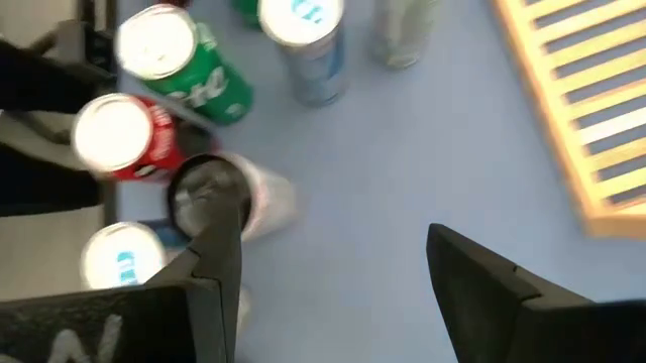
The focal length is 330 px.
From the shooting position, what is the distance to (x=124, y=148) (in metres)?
0.225

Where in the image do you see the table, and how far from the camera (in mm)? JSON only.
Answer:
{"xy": [328, 232], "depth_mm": 328}

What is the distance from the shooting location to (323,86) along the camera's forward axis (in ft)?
0.930

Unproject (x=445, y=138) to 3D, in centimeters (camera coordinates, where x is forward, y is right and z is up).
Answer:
(32.7, 11.9, 4.4)

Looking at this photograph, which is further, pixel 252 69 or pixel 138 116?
pixel 252 69

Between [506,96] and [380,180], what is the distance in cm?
15.3

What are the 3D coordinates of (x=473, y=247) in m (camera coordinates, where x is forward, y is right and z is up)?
(0.084, 0.038, -0.017)

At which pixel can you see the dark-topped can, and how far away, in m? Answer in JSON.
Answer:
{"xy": [207, 197], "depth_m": 0.184}

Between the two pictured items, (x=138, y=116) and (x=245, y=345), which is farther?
(x=245, y=345)

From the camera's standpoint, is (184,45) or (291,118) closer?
(184,45)

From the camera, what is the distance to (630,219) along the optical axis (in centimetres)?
26.6

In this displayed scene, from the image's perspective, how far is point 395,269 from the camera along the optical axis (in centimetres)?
32.0

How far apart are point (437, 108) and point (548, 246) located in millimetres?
171

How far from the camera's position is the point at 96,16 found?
34.2 cm

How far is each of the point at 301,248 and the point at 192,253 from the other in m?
0.257

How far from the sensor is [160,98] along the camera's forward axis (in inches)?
13.75

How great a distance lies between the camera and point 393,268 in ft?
1.051

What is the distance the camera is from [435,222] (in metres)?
0.321

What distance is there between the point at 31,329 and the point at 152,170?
0.722 ft
